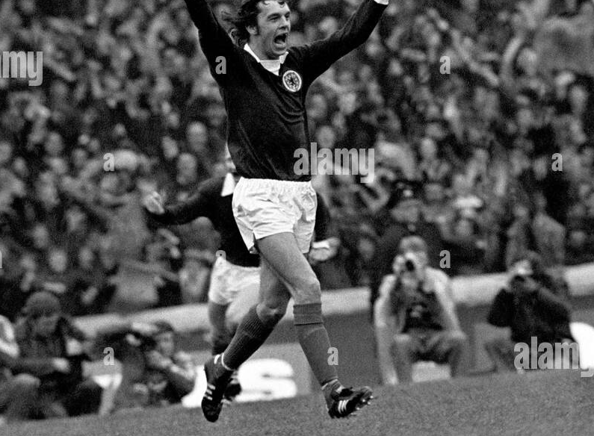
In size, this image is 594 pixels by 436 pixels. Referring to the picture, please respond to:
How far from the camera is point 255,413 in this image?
1021cm

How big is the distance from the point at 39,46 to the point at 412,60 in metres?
3.58

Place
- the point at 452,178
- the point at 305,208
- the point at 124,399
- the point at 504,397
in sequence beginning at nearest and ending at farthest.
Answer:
the point at 305,208 → the point at 504,397 → the point at 124,399 → the point at 452,178

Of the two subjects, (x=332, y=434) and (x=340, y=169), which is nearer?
(x=332, y=434)

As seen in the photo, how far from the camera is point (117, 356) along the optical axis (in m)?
12.0

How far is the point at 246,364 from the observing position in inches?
482

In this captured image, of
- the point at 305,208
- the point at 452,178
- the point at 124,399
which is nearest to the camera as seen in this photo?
the point at 305,208

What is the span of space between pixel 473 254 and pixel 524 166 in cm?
145

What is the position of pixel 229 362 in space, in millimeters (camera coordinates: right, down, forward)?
(-366, 779, 8553)

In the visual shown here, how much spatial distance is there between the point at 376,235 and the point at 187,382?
2.15m

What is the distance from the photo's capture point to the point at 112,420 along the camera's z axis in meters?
10.5

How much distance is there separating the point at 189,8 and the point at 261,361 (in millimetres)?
4783

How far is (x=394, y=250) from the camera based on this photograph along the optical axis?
12326 mm

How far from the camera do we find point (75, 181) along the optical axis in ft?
44.1

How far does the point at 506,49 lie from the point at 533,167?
7.24 feet

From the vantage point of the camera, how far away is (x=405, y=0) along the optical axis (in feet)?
52.9

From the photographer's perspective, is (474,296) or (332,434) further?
(474,296)

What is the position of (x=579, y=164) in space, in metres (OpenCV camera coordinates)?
(2.53, -0.48, 14.10)

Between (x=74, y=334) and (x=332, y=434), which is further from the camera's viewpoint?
(x=74, y=334)

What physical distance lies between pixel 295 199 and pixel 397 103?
265 inches

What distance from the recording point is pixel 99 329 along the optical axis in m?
12.3

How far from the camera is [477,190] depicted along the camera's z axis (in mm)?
13840

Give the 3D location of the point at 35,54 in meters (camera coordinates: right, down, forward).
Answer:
(-2.45, -1.53, 14.89)
